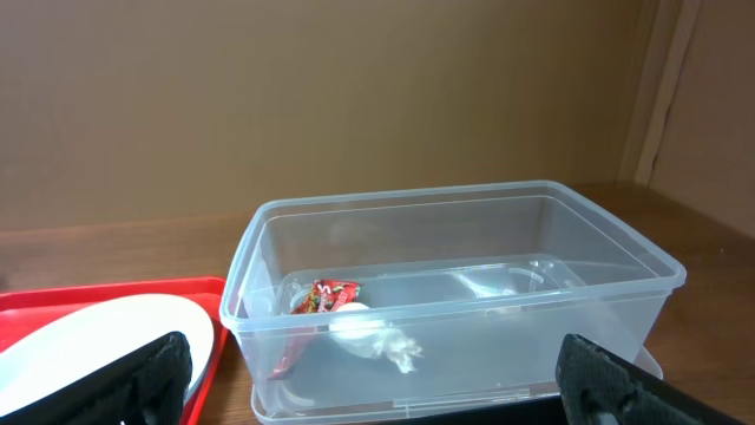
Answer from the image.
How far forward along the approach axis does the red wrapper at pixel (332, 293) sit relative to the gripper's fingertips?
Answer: 9.7in
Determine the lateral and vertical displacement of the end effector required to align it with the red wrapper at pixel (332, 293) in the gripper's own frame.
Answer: Left by 1.7in / down by 6.5in
